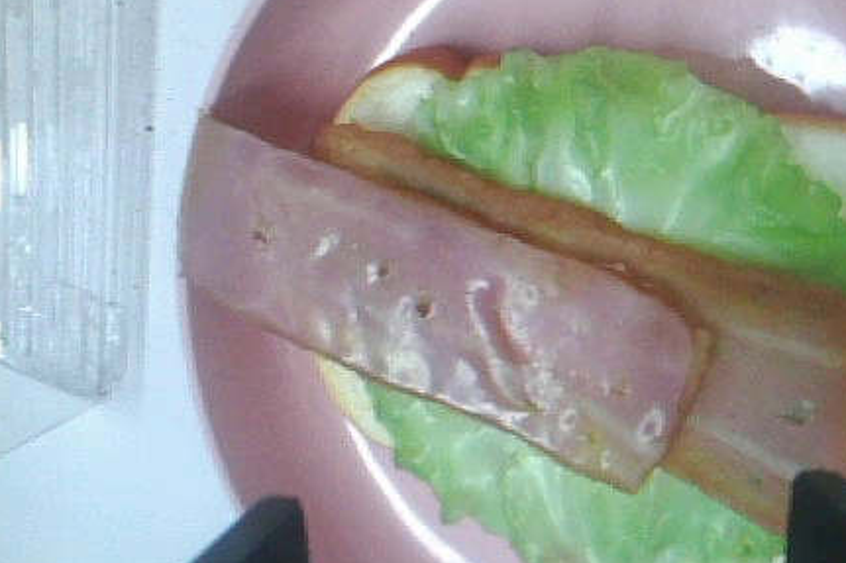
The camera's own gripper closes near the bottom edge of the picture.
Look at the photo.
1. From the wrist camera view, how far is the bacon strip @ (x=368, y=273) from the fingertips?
105 millimetres away.
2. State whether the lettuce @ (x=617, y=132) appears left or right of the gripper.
Right, judging by the image.
